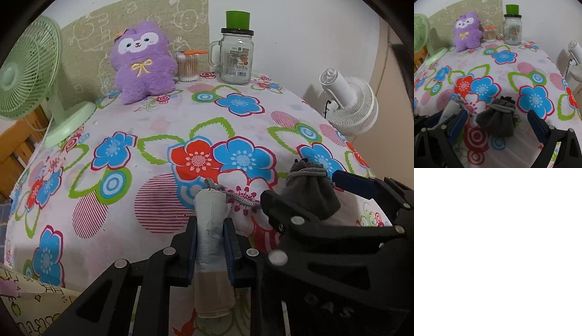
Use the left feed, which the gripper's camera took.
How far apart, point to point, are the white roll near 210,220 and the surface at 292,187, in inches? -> 2.8 in
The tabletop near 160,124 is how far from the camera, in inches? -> 8.7 in
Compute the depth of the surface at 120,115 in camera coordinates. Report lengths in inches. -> 9.9 in
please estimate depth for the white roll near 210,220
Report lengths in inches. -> 4.3 in
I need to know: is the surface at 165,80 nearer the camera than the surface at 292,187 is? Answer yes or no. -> No
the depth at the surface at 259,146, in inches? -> 7.4 in
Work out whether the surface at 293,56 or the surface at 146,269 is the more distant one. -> The surface at 293,56
